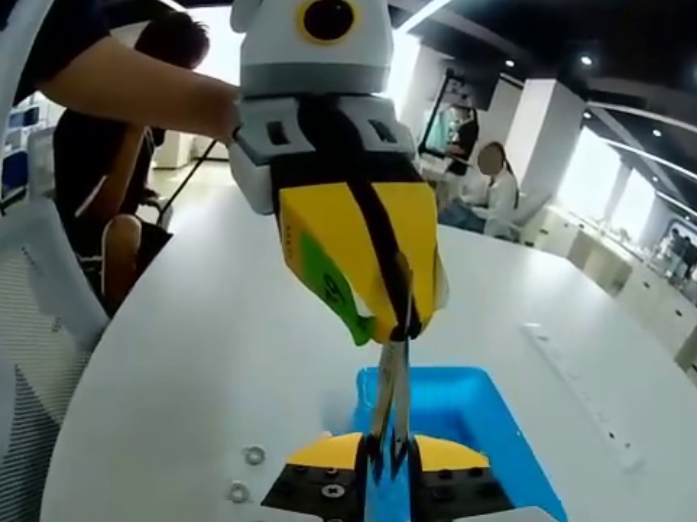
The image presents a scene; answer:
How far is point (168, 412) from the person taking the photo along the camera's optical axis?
19.9cm

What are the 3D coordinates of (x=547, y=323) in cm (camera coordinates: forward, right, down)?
(46.7, 36.1, 10.6)

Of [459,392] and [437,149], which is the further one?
[437,149]

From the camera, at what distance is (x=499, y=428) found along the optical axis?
203 millimetres

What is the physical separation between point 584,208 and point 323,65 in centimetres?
507.2

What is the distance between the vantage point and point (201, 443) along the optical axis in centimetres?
18.5

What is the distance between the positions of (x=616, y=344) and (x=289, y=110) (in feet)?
2.361

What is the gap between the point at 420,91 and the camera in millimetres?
3623

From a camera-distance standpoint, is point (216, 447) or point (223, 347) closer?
point (216, 447)

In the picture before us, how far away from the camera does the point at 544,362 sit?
0.357m

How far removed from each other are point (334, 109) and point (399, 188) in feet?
0.213

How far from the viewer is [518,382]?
0.311 m

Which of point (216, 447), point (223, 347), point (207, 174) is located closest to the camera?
point (216, 447)

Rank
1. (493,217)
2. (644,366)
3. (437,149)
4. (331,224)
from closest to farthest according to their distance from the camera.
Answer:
(331,224) < (644,366) < (437,149) < (493,217)

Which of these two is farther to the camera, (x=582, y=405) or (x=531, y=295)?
(x=531, y=295)

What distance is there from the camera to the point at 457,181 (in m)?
2.346

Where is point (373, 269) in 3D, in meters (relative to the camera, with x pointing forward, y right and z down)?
(0.084, 0.007, 0.002)

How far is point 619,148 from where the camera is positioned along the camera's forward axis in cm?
326.3

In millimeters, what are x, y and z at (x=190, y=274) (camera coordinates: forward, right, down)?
(382, -218, 12)

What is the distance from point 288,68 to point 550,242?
137.42 inches

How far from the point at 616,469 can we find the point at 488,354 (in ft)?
0.776

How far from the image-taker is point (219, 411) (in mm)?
216

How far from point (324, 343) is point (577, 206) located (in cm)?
486.8
